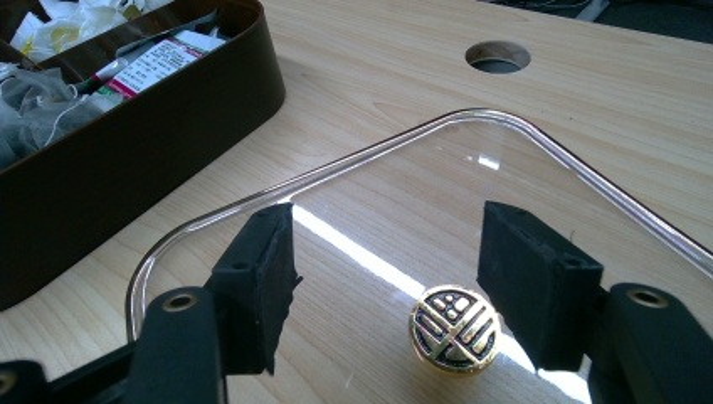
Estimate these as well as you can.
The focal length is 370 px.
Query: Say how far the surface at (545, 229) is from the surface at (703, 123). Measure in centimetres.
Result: 22.7
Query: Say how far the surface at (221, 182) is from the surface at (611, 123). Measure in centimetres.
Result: 25.2
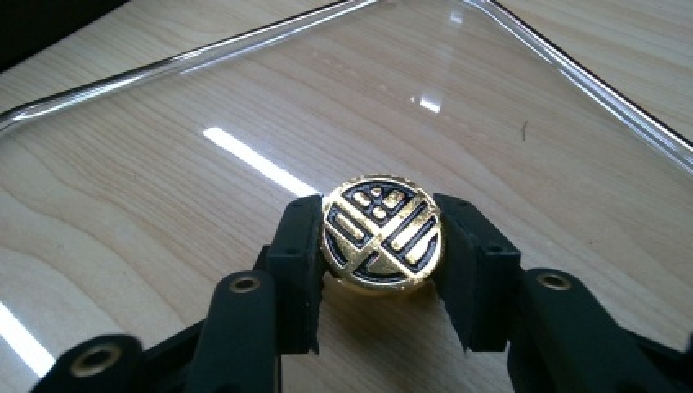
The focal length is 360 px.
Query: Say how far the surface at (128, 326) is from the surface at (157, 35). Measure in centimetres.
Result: 14.1
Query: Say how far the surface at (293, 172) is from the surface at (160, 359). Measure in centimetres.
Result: 8.3
